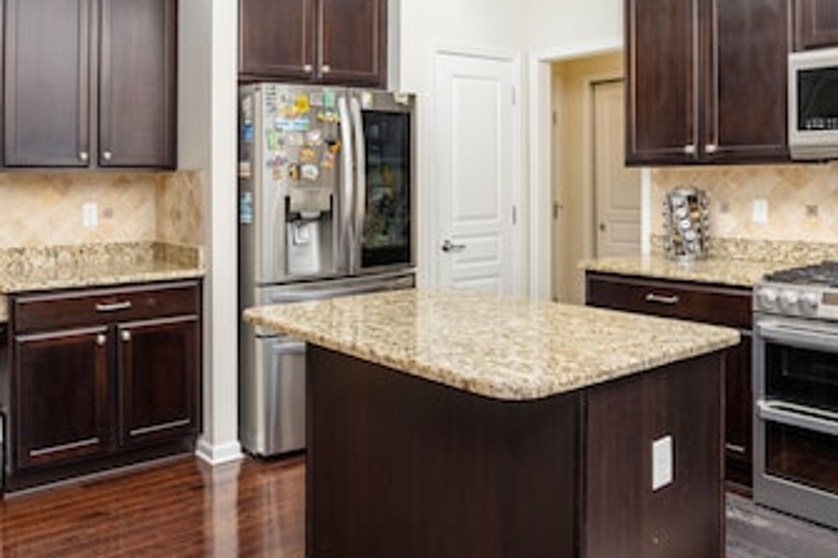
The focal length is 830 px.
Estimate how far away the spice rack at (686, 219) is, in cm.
425.0
